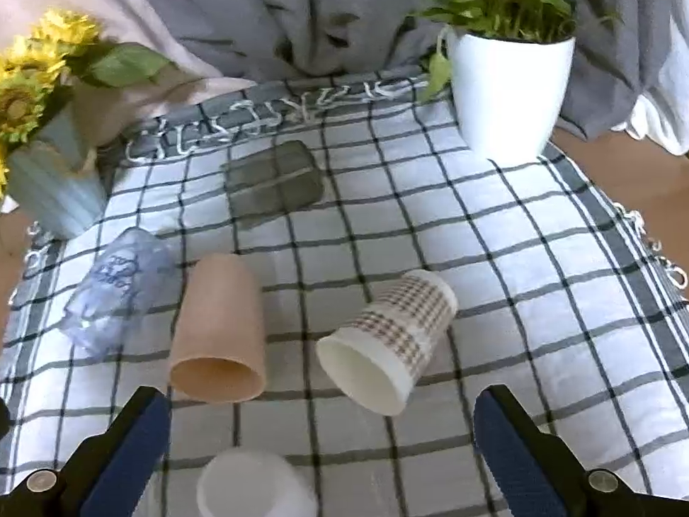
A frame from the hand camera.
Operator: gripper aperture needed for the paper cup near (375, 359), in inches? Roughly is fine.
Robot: My estimate is 2 inches.
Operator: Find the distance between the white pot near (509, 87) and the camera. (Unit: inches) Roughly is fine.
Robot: Looks like 15 inches.
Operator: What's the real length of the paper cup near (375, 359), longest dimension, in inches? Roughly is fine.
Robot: I'd guess 4 inches.
